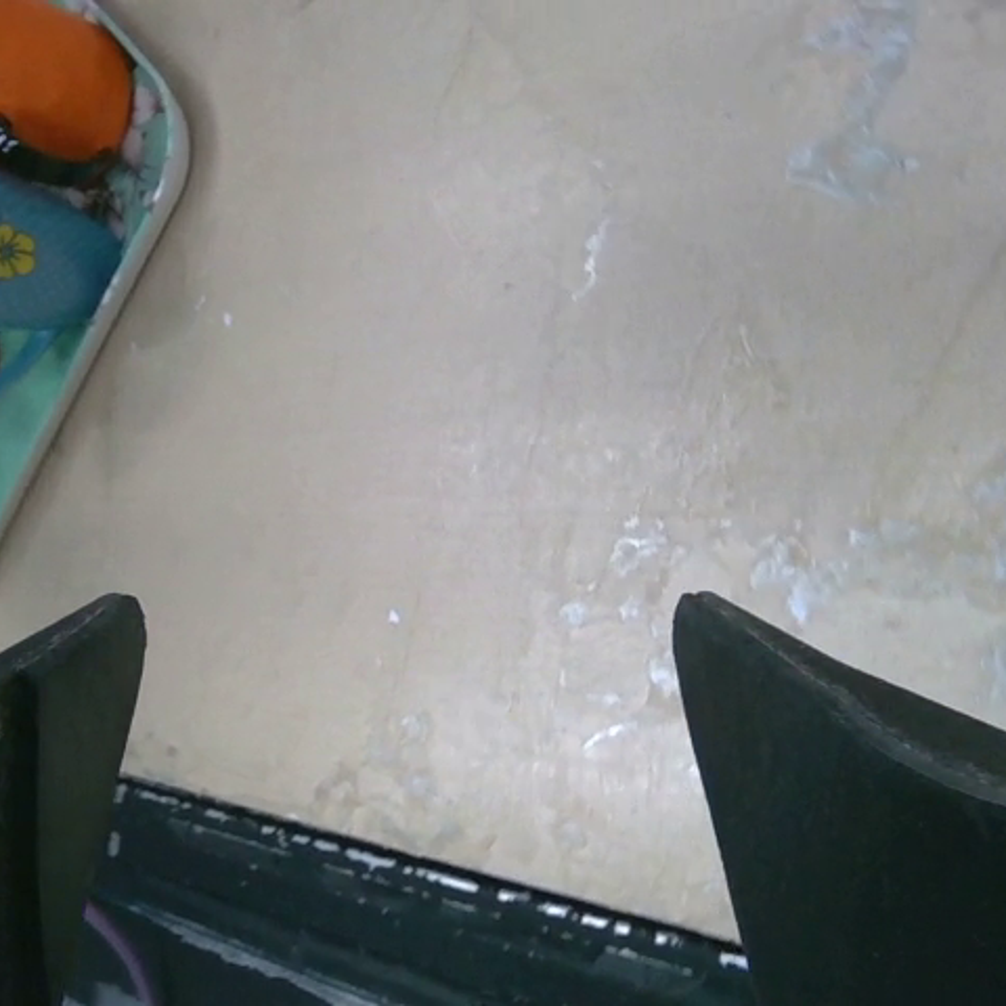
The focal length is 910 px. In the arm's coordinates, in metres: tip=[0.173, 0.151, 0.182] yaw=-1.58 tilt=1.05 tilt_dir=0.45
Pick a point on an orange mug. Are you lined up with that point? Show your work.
Orange mug: at (9, 74)
Spot straight below the gripper: (745, 562)
Error right in the image: about -0.296 m
Error up in the image: about 0.210 m
Image right, in the arm's axes = (cos(yaw), sin(yaw)) = (cos(-1.58), sin(-1.58)) = (-0.009, -1.000)
Image up, in the arm's axes = (-sin(yaw), cos(yaw)) = (1.000, -0.009)
Move = error right * image right + error up * image up = -0.296 * (-0.009, -1.000) + 0.210 * (1.000, -0.009) = (0.213, 0.294) m
Target = tip + move = (0.173, 0.151) + (0.213, 0.294) = (0.386, 0.445) m
Length of the move = sqrt(0.213^2 + 0.294^2) = 0.363 m
Lined up (within 0.02 m)? 0.363 >= 0.02, so no
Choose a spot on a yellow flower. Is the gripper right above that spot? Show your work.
Yellow flower: at (9, 252)
Spot straight below the gripper: (745, 562)
Error right in the image: about -0.300 m
Error up in the image: about 0.132 m
Image right, in the arm's axes = (cos(yaw), sin(yaw)) = (cos(-1.58), sin(-1.58)) = (-0.009, -1.000)
Image up, in the arm's axes = (-sin(yaw), cos(yaw)) = (1.000, -0.009)
Move = error right * image right + error up * image up = -0.300 * (-0.009, -1.000) + 0.132 * (1.000, -0.009) = (0.135, 0.299) m
Target = tip + move = (0.173, 0.151) + (0.135, 0.299) = (0.308, 0.450) m
Length of the move = sqrt(0.135^2 + 0.299^2) = 0.328 m
Lined up (within 0.02 m)? 0.328 >= 0.02, so no
